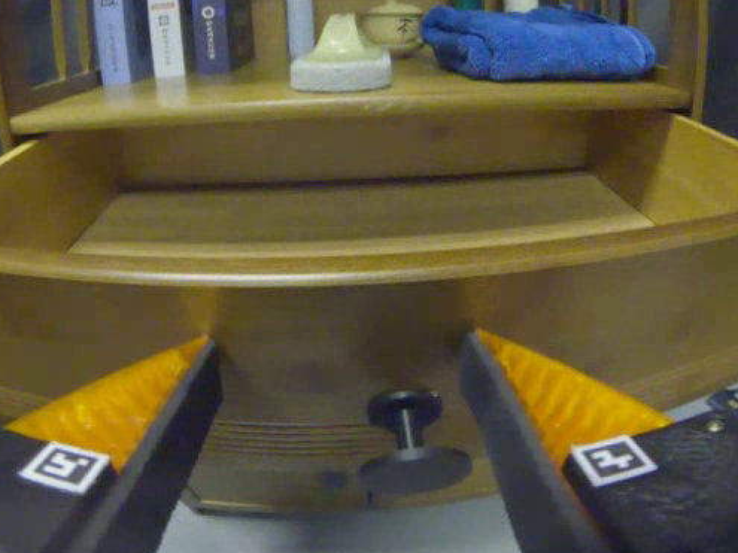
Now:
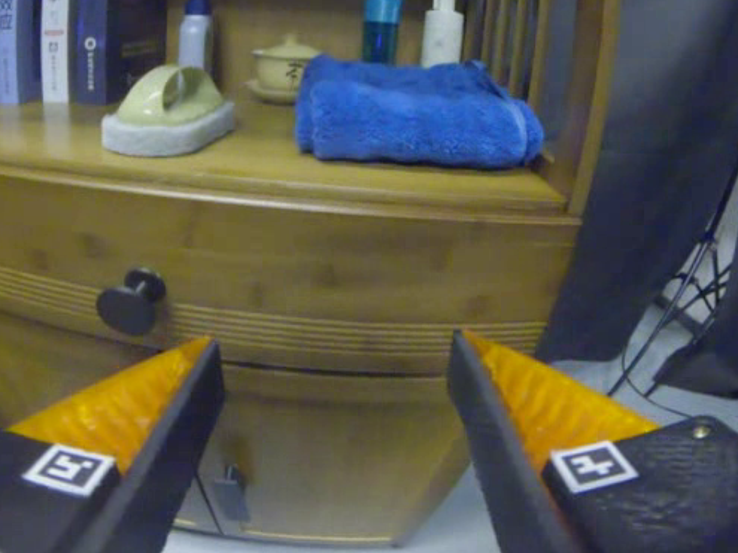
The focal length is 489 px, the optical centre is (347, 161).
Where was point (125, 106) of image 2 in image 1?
[316, 50]
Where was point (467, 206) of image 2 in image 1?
[631, 103]
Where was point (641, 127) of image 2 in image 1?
hidden
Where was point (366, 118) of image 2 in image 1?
[534, 42]
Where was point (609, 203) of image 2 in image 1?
hidden
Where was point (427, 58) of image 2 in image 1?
[512, 7]
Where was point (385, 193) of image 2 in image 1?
[576, 96]
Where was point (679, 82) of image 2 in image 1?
hidden
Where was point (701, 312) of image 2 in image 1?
out of view
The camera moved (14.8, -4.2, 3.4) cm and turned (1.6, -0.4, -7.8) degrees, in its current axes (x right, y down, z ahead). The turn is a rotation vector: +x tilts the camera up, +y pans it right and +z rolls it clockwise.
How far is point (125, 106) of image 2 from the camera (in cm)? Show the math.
Match in image 1: (316, 50)
Lens distortion: too large to triangulate
Estimated depth ≈ 31.1 cm
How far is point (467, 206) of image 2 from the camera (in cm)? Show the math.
Match in image 1: (631, 103)
Lens distortion: too large to triangulate
Estimated depth ≈ 28.7 cm
